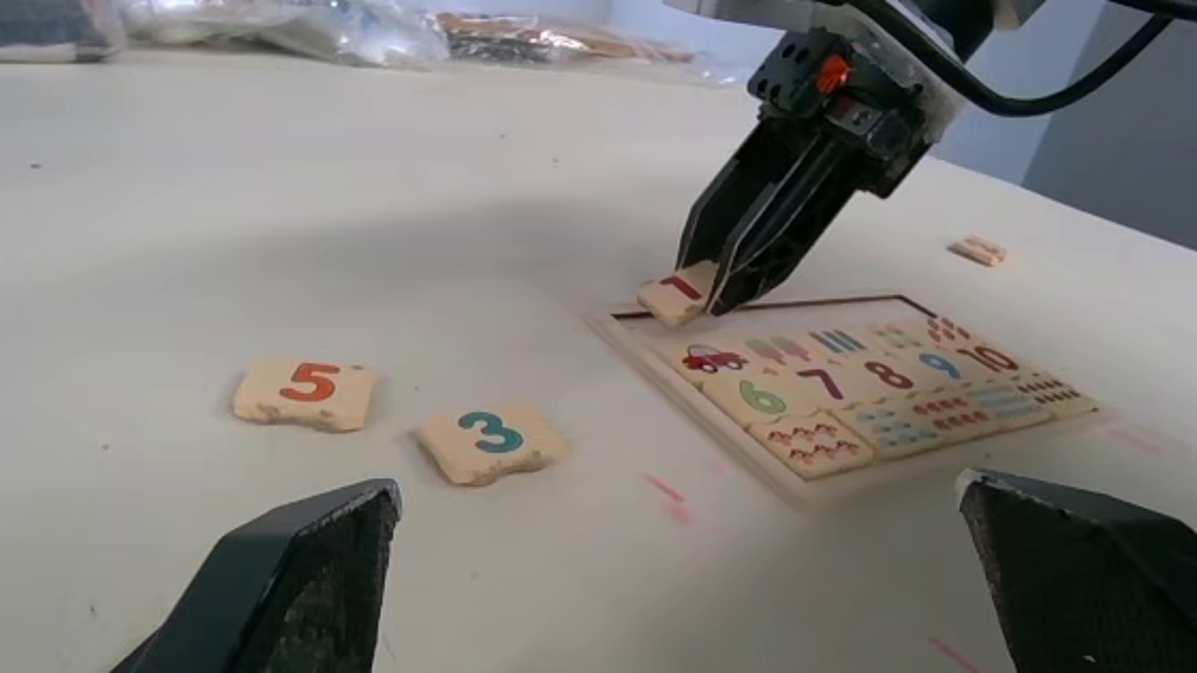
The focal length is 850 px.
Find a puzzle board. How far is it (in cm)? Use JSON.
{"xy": [832, 394], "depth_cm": 30.9}
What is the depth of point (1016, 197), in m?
0.732
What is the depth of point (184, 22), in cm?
53.2
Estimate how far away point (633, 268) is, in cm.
38.1
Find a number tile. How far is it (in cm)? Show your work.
Pixel: (325, 396)
Endpoints: (239, 386), (369, 401)
Span in pixels = √((369 - 239)² + (401 - 386)²) = 131 px
Real span ≈ 3.5 cm
Depth = focal length × real span / span in pixels = 850 × 3.5 / 131 = 22.7 cm
